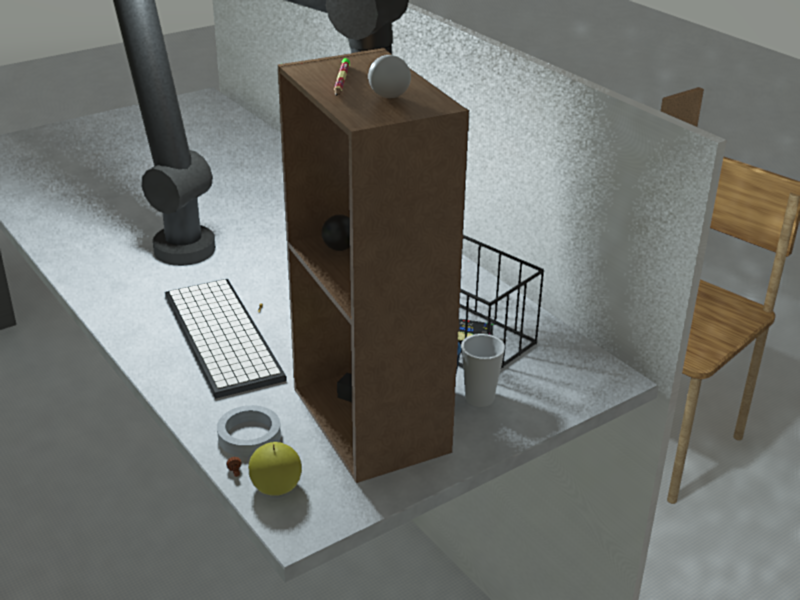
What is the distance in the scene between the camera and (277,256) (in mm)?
2235

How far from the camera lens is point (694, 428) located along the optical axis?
324.7 cm

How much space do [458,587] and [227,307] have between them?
108.6 centimetres

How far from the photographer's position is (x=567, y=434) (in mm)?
1769

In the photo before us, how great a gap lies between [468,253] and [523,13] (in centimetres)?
479.5

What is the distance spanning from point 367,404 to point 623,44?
5.131 meters

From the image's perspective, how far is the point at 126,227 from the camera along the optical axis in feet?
7.656

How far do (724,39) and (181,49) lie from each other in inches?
125.79

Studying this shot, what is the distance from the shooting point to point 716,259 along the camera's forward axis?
4.121m

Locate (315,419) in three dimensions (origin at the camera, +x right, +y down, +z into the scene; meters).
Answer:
(-0.141, 0.199, 1.770)

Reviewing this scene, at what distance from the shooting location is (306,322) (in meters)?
1.775

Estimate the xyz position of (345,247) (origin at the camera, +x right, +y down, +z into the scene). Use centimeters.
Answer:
(-8.4, -8.1, 163.8)

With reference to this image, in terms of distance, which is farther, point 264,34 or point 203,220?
point 264,34

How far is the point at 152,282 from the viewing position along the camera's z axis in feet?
7.023

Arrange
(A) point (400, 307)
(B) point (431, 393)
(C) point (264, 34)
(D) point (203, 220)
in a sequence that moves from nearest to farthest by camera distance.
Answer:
(A) point (400, 307)
(B) point (431, 393)
(D) point (203, 220)
(C) point (264, 34)

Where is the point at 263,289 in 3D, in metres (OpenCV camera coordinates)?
(-0.273, -0.021, 2.123)

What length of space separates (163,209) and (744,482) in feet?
6.093

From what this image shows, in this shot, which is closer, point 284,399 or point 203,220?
point 284,399

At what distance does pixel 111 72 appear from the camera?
5.745 meters

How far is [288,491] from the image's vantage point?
160.6cm

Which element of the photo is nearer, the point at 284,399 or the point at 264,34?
the point at 284,399

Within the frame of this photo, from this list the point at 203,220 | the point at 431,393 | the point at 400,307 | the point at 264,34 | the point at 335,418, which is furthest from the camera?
the point at 264,34

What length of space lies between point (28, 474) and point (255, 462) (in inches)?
66.60
